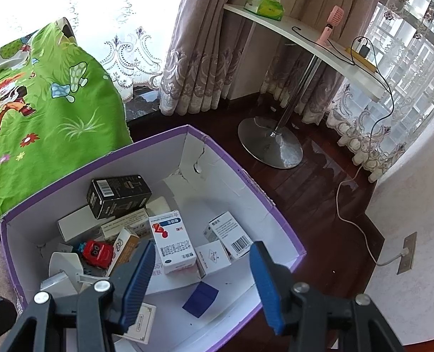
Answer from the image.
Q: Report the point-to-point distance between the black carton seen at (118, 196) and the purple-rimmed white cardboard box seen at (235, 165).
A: Around 15.7 cm, point to point.
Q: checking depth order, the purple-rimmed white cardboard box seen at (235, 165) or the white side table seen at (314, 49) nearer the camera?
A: Looks like the purple-rimmed white cardboard box.
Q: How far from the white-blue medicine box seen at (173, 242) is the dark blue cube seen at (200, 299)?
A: Close to 9.1 cm.
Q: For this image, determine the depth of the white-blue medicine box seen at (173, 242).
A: Its depth is about 24.6 cm.
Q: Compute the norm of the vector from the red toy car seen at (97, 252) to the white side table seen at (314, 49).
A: Looks like 76.0 cm.
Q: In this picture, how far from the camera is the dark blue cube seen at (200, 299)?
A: Roughly 25.5 cm.
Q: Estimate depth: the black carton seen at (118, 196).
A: It's roughly 25.6 cm from the lens.
